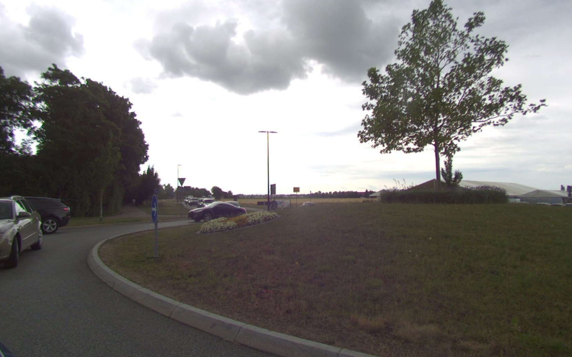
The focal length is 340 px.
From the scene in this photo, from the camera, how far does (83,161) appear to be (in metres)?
27.8

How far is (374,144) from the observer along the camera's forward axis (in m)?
15.2

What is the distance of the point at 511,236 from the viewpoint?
6122 millimetres

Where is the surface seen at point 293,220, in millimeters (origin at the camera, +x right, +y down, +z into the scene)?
(194, 1096, 9238)

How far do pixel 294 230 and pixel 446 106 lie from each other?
25.0 feet

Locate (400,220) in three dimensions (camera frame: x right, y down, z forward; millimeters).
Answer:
(2533, 909, 7721)

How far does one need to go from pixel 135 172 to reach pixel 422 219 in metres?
39.5

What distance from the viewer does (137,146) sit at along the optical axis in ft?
134

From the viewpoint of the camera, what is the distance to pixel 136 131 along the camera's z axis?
137ft

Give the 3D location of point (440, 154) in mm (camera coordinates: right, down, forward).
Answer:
(5962, -905, 13536)

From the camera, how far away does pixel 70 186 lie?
28.2 metres

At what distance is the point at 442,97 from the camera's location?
38.5ft

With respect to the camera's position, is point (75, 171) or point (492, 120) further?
point (75, 171)

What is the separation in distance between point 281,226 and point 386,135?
22.2 feet

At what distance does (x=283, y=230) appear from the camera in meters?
7.99

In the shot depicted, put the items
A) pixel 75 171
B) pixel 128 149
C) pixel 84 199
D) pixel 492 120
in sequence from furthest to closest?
1. pixel 128 149
2. pixel 84 199
3. pixel 75 171
4. pixel 492 120

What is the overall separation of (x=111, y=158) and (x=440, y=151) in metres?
21.6

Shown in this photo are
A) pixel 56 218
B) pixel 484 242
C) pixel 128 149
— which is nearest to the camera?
pixel 484 242

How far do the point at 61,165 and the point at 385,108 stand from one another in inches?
1020

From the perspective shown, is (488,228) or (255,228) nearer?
(488,228)

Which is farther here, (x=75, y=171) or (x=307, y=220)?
(x=75, y=171)

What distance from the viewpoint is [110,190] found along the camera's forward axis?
37.1m

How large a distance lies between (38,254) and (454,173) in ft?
107
